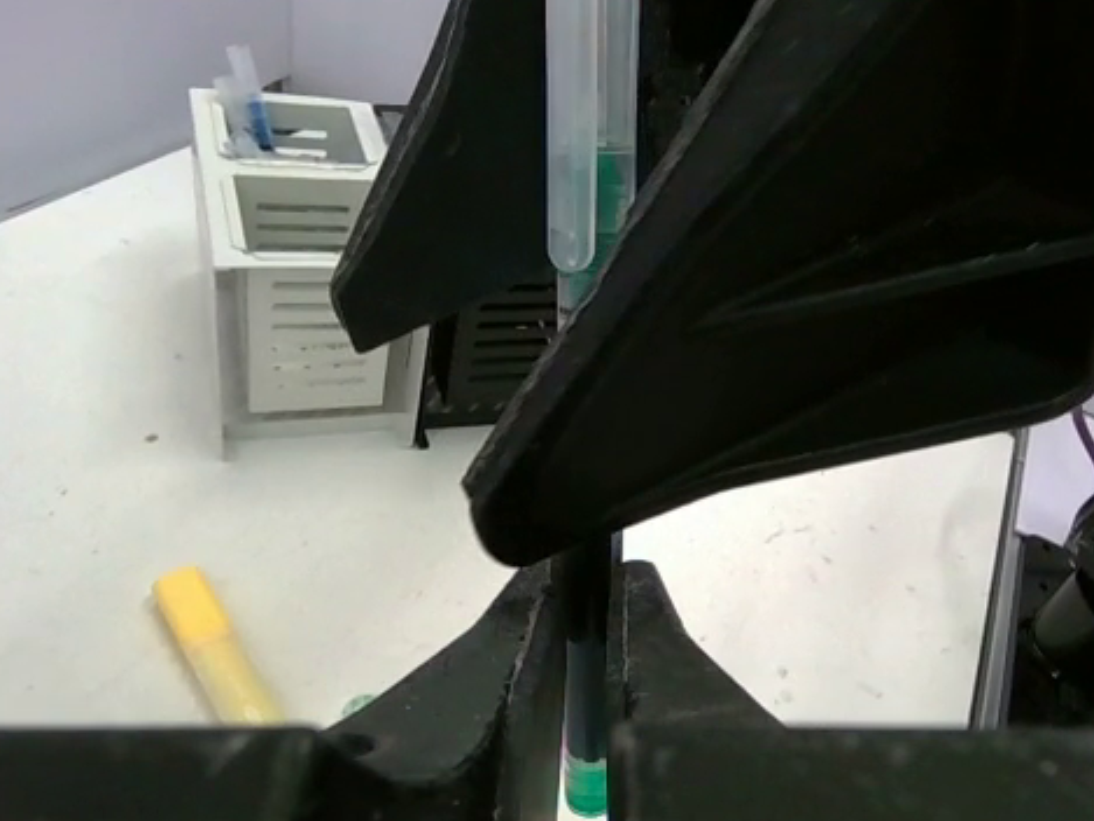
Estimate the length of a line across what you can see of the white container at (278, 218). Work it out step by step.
Actual span ~ 20.8 cm
Edges: (292, 97), (328, 429)
Span in the image = sqrt((328 - 292)**2 + (429 - 97)**2) = 334 px
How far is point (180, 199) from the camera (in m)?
0.684
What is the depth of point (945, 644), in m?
0.554
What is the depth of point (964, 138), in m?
0.099
